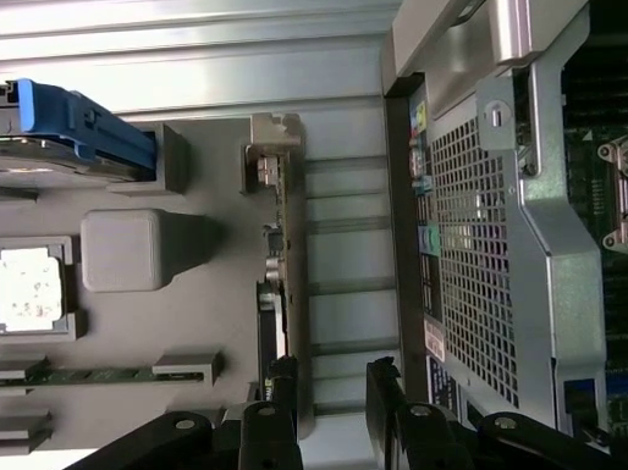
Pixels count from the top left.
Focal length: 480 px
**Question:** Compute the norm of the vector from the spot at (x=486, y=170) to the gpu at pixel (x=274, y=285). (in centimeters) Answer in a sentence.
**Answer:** Going straight from the spot at (x=486, y=170) to the gpu at pixel (x=274, y=285) covers 11 cm.

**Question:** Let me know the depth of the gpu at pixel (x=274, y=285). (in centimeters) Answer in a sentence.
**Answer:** From the viewpoint of this photo, the gpu at pixel (x=274, y=285) is 23 cm away.

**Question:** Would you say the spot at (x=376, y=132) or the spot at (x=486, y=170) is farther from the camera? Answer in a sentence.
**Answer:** Of the spot at (x=376, y=132) and the spot at (x=486, y=170), the more remote from the camera is the spot at (x=376, y=132).

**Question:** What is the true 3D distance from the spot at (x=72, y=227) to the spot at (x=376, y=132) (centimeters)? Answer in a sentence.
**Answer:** The segment joining the spot at (x=72, y=227) and the spot at (x=376, y=132) has a length of 20 cm.

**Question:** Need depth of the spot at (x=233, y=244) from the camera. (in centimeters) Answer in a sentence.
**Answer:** The range from the camera to the spot at (x=233, y=244) is 31 cm.

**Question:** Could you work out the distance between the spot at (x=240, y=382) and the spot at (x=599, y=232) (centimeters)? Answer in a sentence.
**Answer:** The spot at (x=599, y=232) lies at a distance from the spot at (x=240, y=382) of about 24 cm.

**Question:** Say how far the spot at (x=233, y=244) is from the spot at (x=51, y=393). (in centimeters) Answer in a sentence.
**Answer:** From the spot at (x=233, y=244) to the spot at (x=51, y=393) it is 15 cm.

